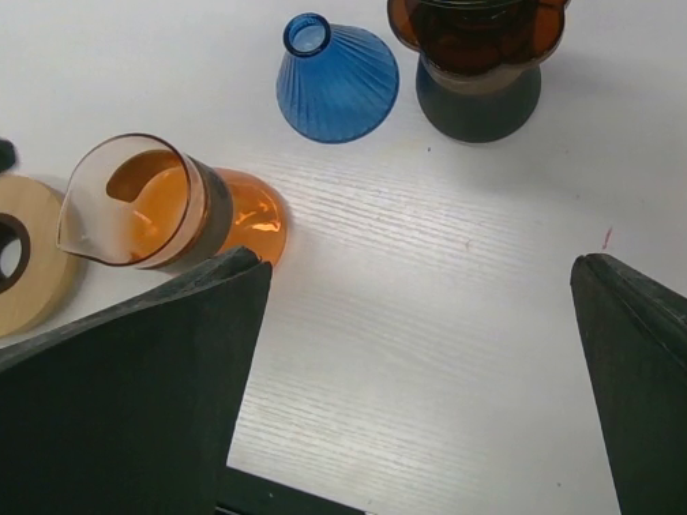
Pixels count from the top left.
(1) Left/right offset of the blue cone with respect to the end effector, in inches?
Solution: In the left-right direction, the blue cone is displaced from the claw by 2.4 inches to the left.
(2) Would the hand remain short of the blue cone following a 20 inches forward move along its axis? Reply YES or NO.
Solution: NO
